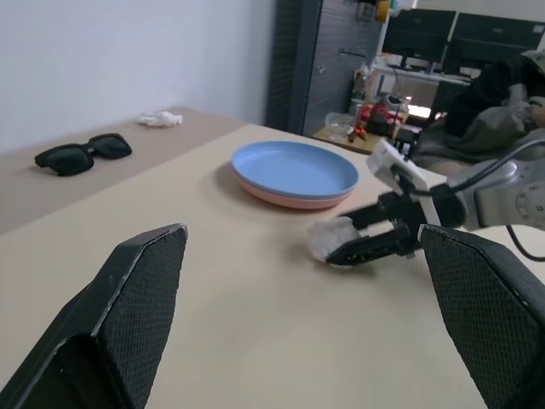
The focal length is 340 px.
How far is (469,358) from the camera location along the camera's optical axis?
0.08 metres

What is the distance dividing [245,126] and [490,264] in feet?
2.34

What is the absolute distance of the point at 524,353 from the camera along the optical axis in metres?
0.06

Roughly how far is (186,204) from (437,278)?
375mm

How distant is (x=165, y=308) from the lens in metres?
0.08

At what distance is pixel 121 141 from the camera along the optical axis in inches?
21.70

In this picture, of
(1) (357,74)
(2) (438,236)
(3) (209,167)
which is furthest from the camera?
(1) (357,74)

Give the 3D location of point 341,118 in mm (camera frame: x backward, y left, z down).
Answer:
(-1413, -290, -376)

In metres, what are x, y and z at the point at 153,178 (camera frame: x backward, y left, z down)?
(-0.484, 0.171, -0.041)

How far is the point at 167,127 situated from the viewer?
2.259 ft

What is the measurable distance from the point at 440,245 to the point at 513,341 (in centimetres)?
3.1

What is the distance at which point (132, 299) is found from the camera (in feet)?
0.22

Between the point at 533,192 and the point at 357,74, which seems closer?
the point at 533,192

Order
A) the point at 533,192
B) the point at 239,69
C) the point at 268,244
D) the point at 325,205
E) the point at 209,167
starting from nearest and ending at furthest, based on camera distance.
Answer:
1. the point at 533,192
2. the point at 268,244
3. the point at 325,205
4. the point at 209,167
5. the point at 239,69

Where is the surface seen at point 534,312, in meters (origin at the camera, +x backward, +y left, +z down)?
(-0.059, -0.047, 0.019)

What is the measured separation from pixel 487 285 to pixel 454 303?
0.050 ft

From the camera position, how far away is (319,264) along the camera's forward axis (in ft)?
1.17

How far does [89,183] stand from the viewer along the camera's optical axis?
1.489ft

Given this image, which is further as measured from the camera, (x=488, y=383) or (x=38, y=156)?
(x=38, y=156)

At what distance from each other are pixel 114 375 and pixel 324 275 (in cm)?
29.6

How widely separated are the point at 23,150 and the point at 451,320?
0.63m

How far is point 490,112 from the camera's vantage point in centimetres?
107.3
